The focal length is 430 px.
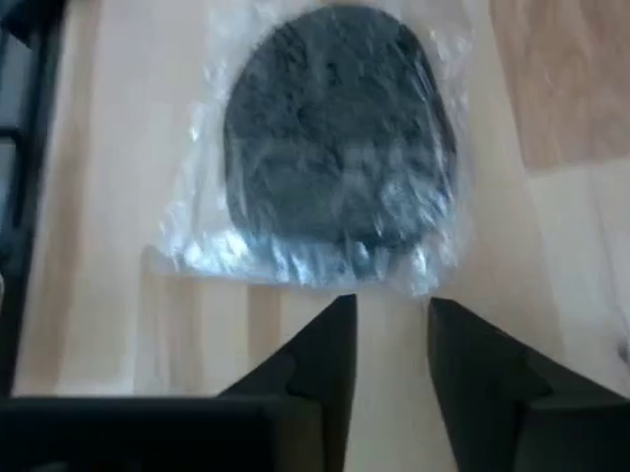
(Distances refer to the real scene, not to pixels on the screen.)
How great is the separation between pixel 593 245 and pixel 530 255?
0.050 ft

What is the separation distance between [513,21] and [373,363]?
4.34 inches

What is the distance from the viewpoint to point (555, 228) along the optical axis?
10.6 cm

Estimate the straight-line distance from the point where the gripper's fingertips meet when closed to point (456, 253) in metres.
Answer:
0.024

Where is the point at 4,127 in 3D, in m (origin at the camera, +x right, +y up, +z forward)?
(-0.138, 0.049, 0.203)

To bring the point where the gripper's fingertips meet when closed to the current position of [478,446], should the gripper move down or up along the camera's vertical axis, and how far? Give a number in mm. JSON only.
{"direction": "down", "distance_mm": 18}

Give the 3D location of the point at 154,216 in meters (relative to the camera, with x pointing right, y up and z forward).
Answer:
(-0.058, 0.007, 0.160)

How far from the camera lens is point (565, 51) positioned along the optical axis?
11.6 centimetres

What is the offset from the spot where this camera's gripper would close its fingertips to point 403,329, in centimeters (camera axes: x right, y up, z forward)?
(0.4, -0.7, 0.7)

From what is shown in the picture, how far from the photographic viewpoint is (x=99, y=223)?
0.557 feet

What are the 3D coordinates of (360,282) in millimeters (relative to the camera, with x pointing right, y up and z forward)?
(13, -13, 121)

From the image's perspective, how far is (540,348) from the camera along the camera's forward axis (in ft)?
0.329

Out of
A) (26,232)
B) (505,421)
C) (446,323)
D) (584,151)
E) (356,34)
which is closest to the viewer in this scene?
(505,421)

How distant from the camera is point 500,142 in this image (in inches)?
4.61

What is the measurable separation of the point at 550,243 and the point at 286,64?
99 millimetres

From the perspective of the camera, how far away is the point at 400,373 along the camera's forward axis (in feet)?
0.368

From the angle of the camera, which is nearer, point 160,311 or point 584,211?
point 584,211

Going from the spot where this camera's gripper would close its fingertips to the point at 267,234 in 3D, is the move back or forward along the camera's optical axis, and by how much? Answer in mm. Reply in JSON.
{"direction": "forward", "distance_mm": 23}

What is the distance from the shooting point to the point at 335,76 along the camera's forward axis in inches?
5.30

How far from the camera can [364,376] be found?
0.380 ft

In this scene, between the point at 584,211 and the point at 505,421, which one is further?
the point at 584,211

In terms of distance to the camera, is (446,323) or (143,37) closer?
(446,323)

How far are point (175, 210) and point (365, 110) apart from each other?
77mm

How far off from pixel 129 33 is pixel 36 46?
5.9 centimetres

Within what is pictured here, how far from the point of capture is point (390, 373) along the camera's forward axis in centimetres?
11.3

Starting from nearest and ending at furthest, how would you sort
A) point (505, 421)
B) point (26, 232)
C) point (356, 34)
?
point (505, 421) < point (356, 34) < point (26, 232)

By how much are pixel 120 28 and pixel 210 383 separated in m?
0.160
